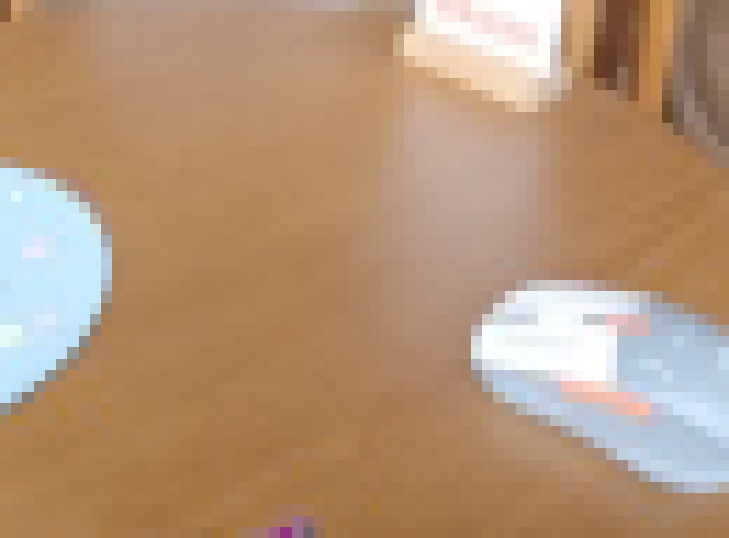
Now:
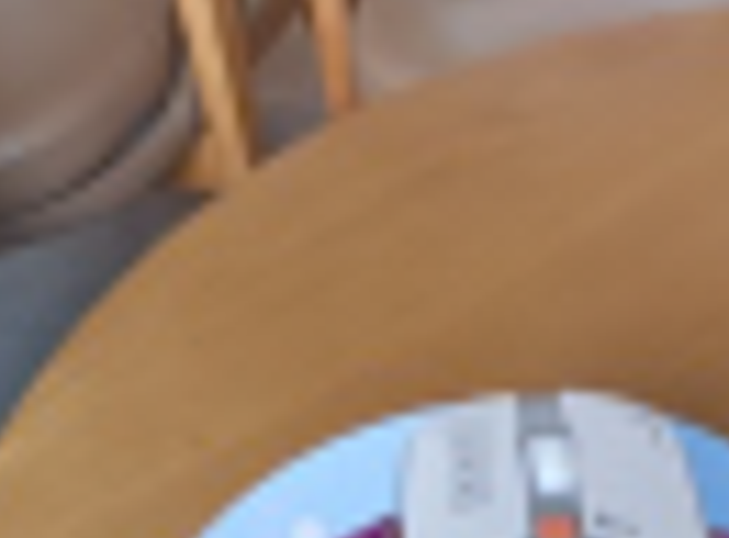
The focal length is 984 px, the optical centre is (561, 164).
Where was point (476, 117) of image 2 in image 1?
[34, 42]
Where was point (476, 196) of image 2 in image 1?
[11, 79]
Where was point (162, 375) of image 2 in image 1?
out of view
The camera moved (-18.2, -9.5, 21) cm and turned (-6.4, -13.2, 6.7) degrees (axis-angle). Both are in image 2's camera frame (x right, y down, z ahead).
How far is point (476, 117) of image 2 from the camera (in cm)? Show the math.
In image 1: (34, 42)
Lens distortion: too large to triangulate
Estimated depth ≈ 42.4 cm
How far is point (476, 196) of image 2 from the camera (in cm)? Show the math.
In image 1: (11, 79)
Lens distortion: too large to triangulate
Estimated depth ≈ 38.0 cm
